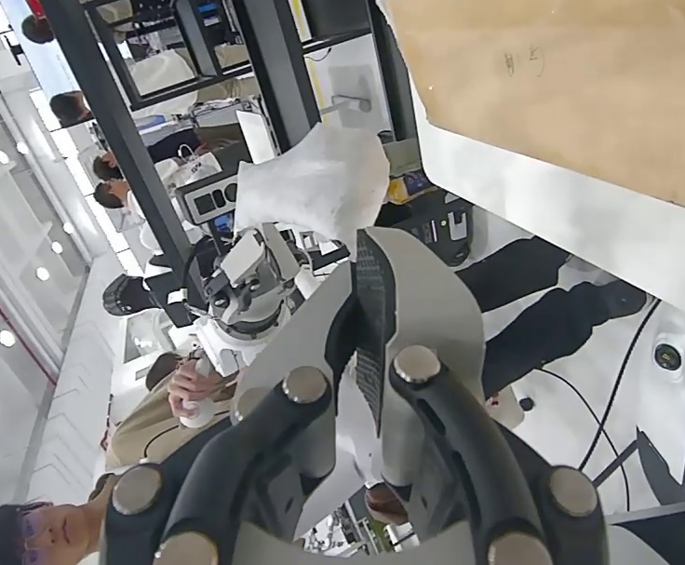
how far is it the box at pixel x=630, y=55 to point x=454, y=32
(Unit: cm) Just the number. 14.4
Estimate the real-world distance between point x=406, y=446 and point x=358, y=311. (Unit: cm) Just the number. 3.5
Depth of the box at pixel x=630, y=55 from the viewer (cm)? Just the number. 19.2
